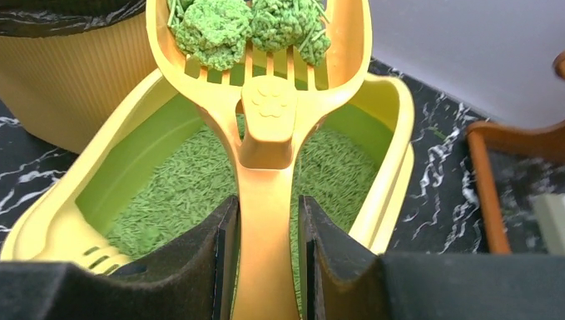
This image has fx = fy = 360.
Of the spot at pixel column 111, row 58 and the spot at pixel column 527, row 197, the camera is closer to the spot at pixel column 111, row 58.
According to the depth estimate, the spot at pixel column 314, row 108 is 147 millimeters from the camera.
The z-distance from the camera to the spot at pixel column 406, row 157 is 358 millimeters.
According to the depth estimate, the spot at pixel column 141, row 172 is 409 millimeters from the camera.
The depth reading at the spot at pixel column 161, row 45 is 153 millimeters.
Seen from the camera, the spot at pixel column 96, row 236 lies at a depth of 301 millimeters.
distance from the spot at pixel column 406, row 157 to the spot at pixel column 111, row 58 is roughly 293 millimeters
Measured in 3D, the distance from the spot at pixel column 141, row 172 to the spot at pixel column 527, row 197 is 498 millimeters.
